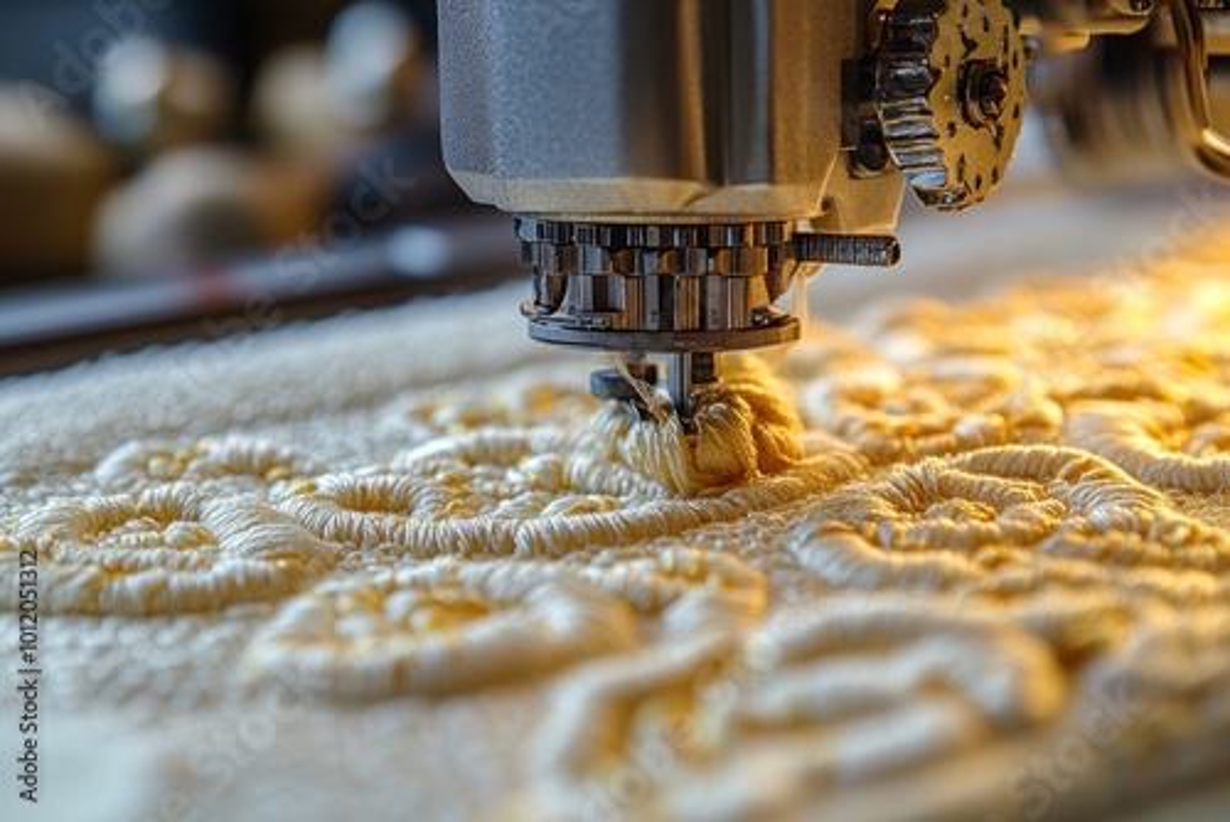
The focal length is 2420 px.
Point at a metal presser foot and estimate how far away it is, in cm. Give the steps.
Pixel: (648, 372)
Opposite edges: (591, 385), (719, 375)
Span in the image = √((719 - 591)² + (385 - 375)²) = 128 px
True span ≈ 1.5 cm
Distance = focal length · true span / span in the image = 2420 · 1.5 / 128 = 28.4 cm
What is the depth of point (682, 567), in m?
0.26
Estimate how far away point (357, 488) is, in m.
0.28
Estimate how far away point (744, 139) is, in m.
0.26
